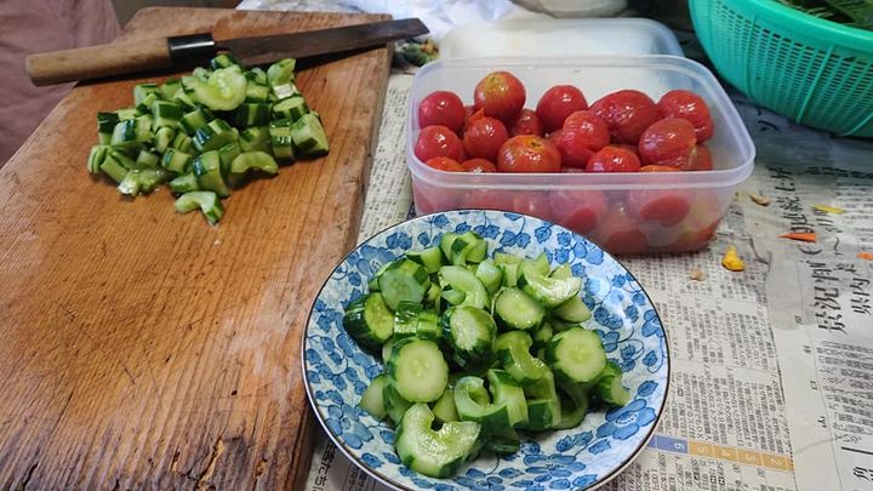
How far do you reckon the kitchen knife seen at (207,47) is from the clear plastic container seen at (595,194)?
[1] 31 cm
[2] 16 cm
[1] 31 cm
Tell me which of the kitchen knife and the clear plastic container sits nearer to the lens.
[1] the kitchen knife
[2] the clear plastic container
[2] the clear plastic container
What is the depth value of the cucumber slice with seeds seen at (435,443)?
[1] 11 cm
[2] 19 cm
[3] 33 cm
[3] 33 cm
ok so the plastic container lid seen at (559,39) and the spot at pixel (164,166), which one is further away from the camera in this shot
[1] the spot at pixel (164,166)
[2] the plastic container lid seen at (559,39)
[2] the plastic container lid seen at (559,39)
Camera distance of the spot at pixel (634,73)?
[1] 54 cm
[2] 195 cm
[3] 371 cm
[4] 102 cm
[1] 54 cm
Please report the distance between the lens and the spot at pixel (731,257).
[1] 46 cm
[2] 27 cm
[3] 16 cm
[4] 77 cm
[1] 46 cm
what is distance of the spot at pixel (806,177) to the camera
[1] 88 cm
[2] 51 cm
[3] 17 cm
[4] 30 cm
[2] 51 cm
